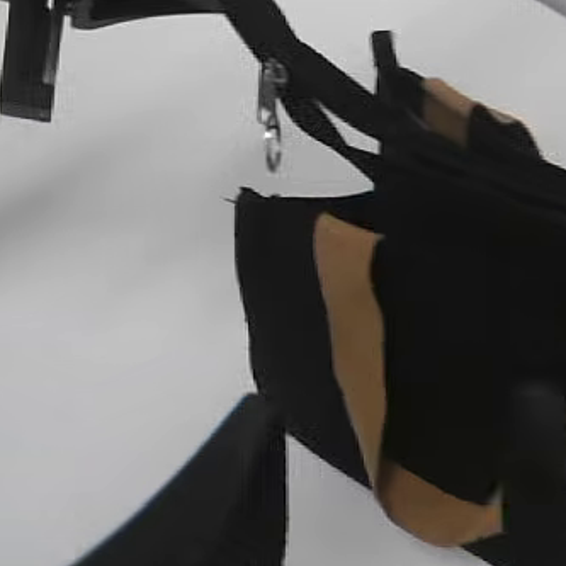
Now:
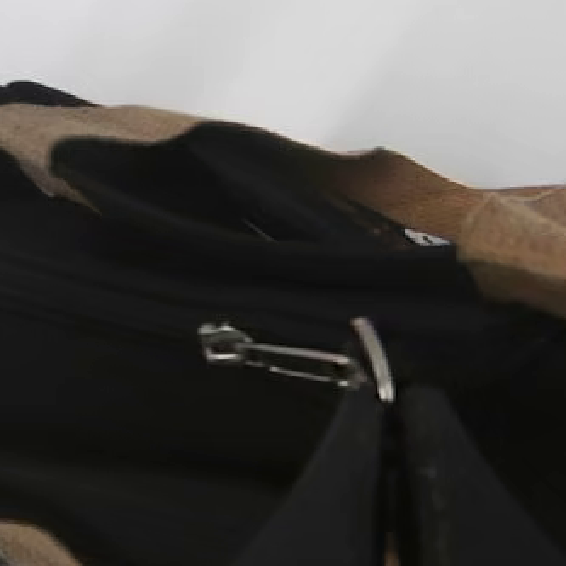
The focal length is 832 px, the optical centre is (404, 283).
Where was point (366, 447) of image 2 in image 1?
on the gripper
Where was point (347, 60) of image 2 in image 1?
hidden
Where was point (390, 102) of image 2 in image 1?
hidden
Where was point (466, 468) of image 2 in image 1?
on the gripper
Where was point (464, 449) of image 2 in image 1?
on the gripper
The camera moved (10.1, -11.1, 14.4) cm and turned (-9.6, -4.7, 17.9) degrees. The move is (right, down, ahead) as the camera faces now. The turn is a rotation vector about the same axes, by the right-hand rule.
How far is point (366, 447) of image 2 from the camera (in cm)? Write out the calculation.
Same point in image 1: it moves with the camera, so can't triangulate
Estimated depth ≈ 9.8 cm
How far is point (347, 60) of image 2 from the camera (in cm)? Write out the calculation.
Same point in image 1: hidden, so can't triangulate
Estimated depth ≈ 39.7 cm
